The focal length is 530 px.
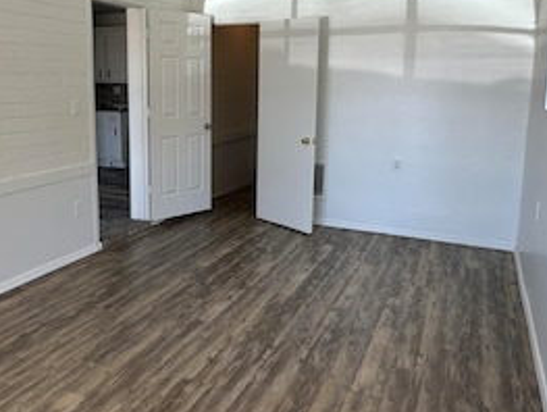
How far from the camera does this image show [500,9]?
447cm

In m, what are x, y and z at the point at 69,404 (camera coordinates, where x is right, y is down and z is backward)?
(-0.94, 0.89, -2.42)

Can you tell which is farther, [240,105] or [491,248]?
[240,105]

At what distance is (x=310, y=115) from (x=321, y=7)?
1058 millimetres

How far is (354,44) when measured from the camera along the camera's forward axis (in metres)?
4.99

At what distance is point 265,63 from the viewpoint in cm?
518

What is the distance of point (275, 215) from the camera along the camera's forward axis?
211 inches

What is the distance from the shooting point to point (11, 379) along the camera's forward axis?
2.57 m

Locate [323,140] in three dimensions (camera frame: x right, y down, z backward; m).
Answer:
(0.46, -0.67, -5.30)

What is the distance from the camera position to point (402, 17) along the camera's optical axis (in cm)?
476

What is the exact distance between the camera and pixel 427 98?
4845 mm

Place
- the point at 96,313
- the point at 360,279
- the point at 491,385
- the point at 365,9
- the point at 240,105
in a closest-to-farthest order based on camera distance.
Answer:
the point at 491,385, the point at 96,313, the point at 360,279, the point at 365,9, the point at 240,105

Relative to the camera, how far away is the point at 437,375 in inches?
111

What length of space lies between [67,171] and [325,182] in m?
2.51

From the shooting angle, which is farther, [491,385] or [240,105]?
[240,105]

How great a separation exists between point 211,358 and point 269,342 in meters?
0.37

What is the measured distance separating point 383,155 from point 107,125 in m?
4.05

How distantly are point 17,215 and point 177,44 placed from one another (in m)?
2.37

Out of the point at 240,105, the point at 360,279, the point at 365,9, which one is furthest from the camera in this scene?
the point at 240,105

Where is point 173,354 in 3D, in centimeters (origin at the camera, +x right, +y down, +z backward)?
(-55, 78, -288)

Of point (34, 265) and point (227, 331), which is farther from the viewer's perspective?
point (34, 265)

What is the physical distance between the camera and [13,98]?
135 inches

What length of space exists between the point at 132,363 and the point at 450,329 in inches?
73.5
